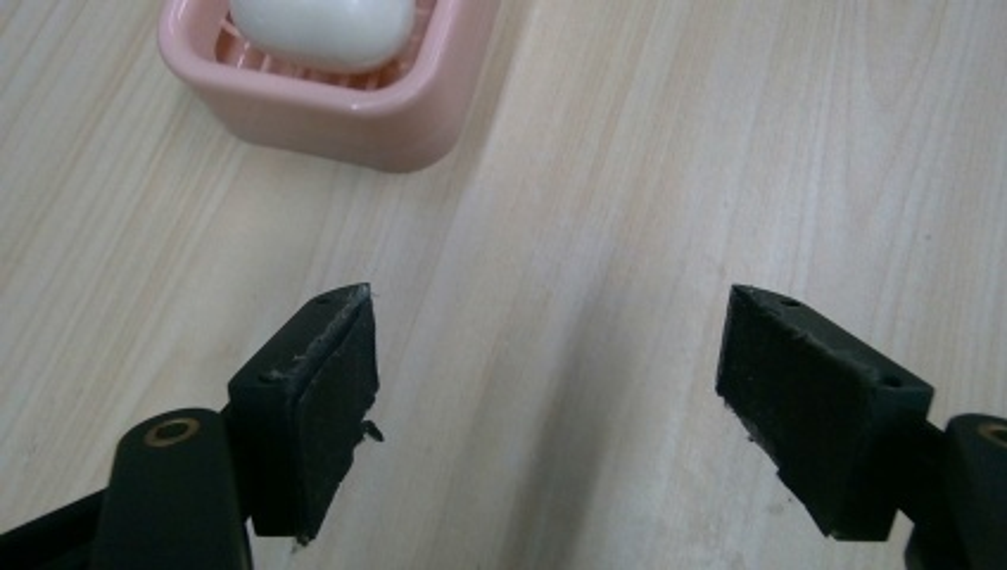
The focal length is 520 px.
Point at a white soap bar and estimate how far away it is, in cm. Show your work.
Location: (340, 36)
Endpoints: (245, 36), (407, 36)
Size in the image = 407 - 245 = 162 px
Actual size ≈ 4.4 cm
Depth = focal length * actual size / size in the image = 520 * 4.4 / 162 = 14.1 cm
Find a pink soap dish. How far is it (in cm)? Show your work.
Location: (378, 119)
Endpoints: (191, 85), (473, 85)
Size in the image = 473 - 191 = 282 px
Actual size ≈ 8.1 cm
Depth = focal length * actual size / size in the image = 520 * 8.1 / 282 = 14.9 cm
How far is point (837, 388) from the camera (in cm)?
7.0
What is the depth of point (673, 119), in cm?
16.5
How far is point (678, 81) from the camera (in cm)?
16.8
